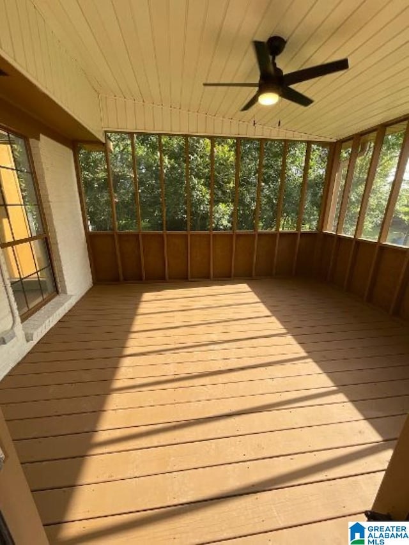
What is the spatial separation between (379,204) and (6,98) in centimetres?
636

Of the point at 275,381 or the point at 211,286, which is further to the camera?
the point at 211,286

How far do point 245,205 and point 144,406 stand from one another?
500cm

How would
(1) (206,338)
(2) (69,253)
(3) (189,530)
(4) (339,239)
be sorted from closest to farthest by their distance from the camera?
(3) (189,530) → (1) (206,338) → (2) (69,253) → (4) (339,239)

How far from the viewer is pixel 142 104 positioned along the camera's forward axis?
14.0 feet

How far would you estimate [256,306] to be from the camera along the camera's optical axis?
407cm

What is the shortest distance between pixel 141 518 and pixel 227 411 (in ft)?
2.90

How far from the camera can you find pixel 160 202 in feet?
16.7

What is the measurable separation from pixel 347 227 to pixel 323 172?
1.27 metres

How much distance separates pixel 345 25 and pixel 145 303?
150 inches

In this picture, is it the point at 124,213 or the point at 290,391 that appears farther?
the point at 124,213

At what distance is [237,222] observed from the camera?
5309 millimetres

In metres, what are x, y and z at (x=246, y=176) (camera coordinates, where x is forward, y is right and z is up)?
(6.60, 1.10, 2.49)

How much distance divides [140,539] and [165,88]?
14.8 ft

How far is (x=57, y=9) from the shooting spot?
83.5 inches

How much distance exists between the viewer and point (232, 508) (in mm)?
1428

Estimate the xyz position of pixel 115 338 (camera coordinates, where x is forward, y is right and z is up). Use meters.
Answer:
(3.12, -1.08, -0.81)

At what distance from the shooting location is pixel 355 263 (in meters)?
4.52

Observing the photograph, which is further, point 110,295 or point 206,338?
point 110,295

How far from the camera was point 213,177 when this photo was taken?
4809 mm

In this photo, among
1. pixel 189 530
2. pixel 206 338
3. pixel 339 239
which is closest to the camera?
pixel 189 530

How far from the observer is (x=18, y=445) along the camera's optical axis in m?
1.76

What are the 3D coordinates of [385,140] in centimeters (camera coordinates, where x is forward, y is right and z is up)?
(459, 325, 237)
